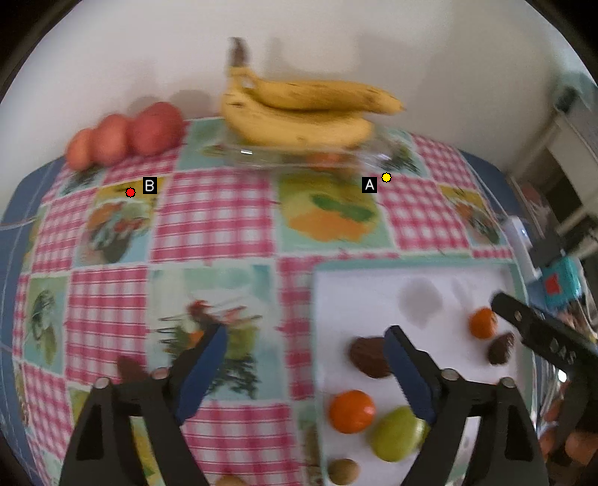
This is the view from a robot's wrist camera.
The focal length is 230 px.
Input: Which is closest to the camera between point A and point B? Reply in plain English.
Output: Closer: point B
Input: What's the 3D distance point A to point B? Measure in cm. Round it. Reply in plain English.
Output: About 33 centimetres.
